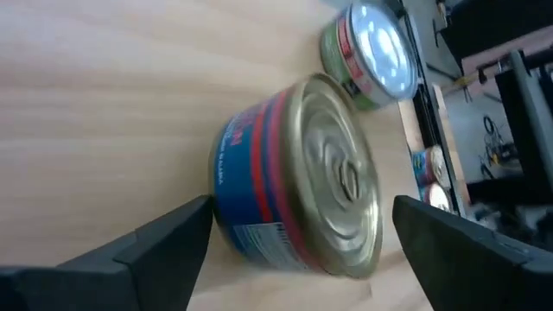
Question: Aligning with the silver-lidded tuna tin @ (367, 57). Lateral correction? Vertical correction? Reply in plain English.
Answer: That's 5.1 centimetres to the right and 5.5 centimetres up.

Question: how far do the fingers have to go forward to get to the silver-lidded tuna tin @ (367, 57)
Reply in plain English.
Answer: 11.0 centimetres forward.

